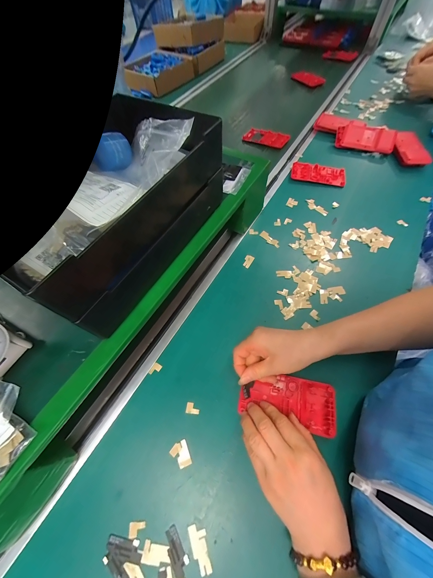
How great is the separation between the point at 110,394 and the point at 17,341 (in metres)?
0.142

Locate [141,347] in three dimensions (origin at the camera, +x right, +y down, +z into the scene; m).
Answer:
(-0.116, 0.091, 0.341)

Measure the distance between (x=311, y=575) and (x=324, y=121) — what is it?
33.54 inches

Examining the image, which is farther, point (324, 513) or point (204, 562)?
point (204, 562)

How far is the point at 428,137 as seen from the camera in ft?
1.931

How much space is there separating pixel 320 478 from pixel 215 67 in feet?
4.232

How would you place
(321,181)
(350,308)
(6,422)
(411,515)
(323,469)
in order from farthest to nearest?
(321,181)
(350,308)
(323,469)
(6,422)
(411,515)

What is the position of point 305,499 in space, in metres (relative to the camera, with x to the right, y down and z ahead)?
(0.086, 0.204, 0.213)

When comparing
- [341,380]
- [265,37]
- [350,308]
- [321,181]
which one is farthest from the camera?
[265,37]

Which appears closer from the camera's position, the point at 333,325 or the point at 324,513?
the point at 324,513

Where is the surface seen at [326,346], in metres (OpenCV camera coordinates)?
(0.133, 0.070, 0.266)

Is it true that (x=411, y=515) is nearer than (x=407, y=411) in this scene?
Yes

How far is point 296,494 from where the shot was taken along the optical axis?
0.216 meters

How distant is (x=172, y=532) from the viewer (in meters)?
0.242

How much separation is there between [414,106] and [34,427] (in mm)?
1096

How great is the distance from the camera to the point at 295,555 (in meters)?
0.212

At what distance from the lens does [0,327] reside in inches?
7.41

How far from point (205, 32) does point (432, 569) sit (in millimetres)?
1319

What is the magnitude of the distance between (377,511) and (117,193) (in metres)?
0.363

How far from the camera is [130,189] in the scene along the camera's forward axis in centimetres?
22.8

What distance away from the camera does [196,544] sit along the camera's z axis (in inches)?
9.38

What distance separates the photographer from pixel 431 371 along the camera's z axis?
210 mm

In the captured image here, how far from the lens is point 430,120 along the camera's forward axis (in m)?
0.601
